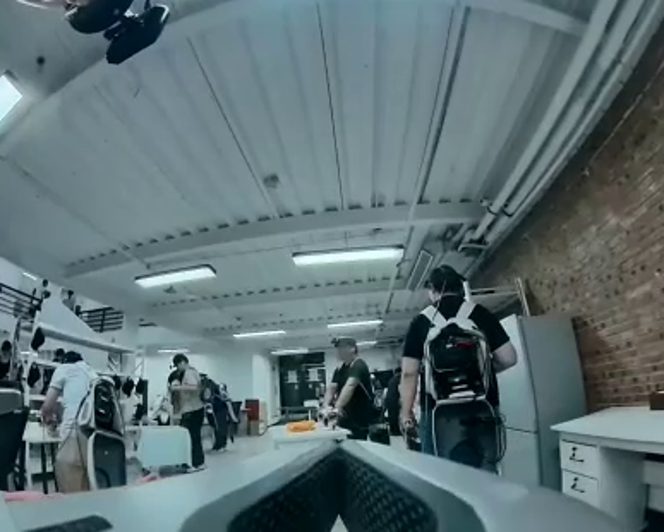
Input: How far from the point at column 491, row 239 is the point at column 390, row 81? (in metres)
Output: around 1.88 metres
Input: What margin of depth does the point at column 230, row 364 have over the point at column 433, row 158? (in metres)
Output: around 2.38 metres
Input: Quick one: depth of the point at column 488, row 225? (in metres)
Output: around 2.43 metres
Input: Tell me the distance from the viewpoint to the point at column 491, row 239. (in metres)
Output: around 2.55 metres
